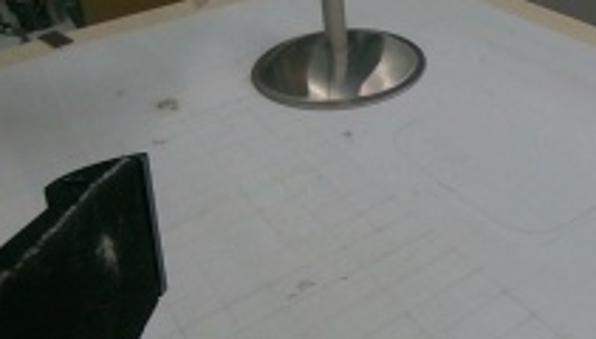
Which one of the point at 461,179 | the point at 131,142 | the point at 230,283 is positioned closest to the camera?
the point at 230,283

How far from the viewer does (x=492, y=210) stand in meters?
0.355

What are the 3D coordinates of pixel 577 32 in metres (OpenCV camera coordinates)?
(0.263, -0.129, 0.546)

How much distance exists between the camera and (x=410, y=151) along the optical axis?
16.50 inches

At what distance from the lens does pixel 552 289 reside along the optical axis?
0.980ft

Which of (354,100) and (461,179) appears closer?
(461,179)

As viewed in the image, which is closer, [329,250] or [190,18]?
[329,250]

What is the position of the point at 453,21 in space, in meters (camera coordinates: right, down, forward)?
(0.156, -0.149, 0.597)

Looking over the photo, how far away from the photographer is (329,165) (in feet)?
1.369

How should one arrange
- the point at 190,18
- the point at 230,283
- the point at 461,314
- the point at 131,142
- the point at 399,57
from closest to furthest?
the point at 461,314 < the point at 230,283 < the point at 131,142 < the point at 399,57 < the point at 190,18

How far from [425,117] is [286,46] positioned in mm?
164

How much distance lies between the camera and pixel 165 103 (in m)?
0.524

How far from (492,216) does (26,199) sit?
11.92 inches

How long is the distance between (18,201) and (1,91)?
0.641 ft

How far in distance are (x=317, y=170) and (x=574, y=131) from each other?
0.600ft

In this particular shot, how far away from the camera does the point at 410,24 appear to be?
1.984 ft

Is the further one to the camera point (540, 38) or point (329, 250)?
point (540, 38)

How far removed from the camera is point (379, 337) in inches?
11.51

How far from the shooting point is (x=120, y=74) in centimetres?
58.1

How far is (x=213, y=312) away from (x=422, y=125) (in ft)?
0.686

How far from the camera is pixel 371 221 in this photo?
0.363 m

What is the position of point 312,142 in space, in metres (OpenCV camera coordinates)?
(0.012, -0.020, 0.445)

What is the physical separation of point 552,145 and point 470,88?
10.0 cm
